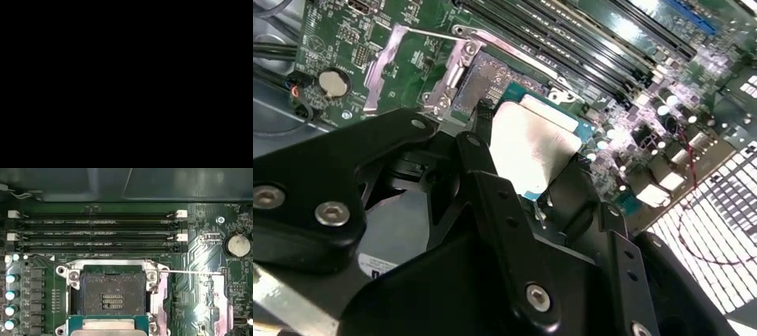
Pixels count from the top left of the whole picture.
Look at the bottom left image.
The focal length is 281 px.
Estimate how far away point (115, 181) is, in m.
0.201
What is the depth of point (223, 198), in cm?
24.9
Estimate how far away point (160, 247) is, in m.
0.253
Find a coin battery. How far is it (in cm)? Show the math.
Location: (236, 244)
Edge pixels: (224, 245), (251, 245)
Size in pixels = 251 - 224 = 27 px
Actual size ≈ 2.3 cm
Distance from the camera = focal length * actual size / size in pixels = 281 * 2.3 / 27 = 23.9 cm
